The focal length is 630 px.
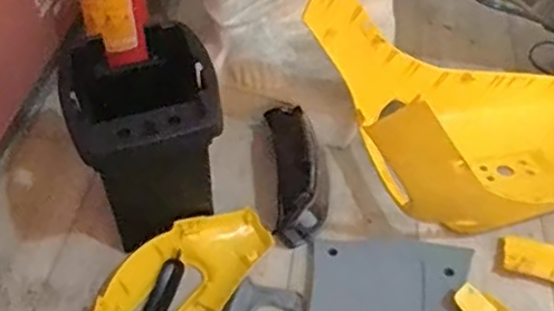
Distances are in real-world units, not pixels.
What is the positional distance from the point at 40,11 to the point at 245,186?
0.54 metres

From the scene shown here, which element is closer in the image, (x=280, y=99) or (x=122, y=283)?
(x=122, y=283)

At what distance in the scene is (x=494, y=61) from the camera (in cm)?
137.0

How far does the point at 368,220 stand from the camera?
1.12 meters

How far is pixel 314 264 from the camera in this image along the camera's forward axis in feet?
3.46

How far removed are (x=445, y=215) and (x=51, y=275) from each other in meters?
0.64

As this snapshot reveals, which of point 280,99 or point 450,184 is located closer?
point 450,184

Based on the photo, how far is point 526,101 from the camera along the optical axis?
1.23m

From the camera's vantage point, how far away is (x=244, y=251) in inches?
40.88

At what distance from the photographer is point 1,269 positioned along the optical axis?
3.336 ft

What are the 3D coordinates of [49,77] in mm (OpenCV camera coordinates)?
(-492, -169, 1301)

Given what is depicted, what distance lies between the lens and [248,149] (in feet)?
4.12

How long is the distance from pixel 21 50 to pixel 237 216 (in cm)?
55.2

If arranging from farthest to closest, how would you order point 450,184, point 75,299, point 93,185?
point 93,185
point 75,299
point 450,184

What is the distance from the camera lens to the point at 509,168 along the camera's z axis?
3.937 ft

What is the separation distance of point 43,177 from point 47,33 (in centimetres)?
31.6

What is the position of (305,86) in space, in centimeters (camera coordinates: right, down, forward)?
(5.1, -13.2, 121.0)

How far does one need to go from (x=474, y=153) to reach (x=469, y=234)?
0.606 feet

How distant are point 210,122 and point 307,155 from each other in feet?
0.94

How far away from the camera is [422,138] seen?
804 mm

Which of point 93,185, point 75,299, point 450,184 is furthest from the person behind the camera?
point 93,185

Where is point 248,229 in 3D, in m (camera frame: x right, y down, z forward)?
(-0.050, 0.122, 1.049)

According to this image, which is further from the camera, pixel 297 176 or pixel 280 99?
pixel 280 99
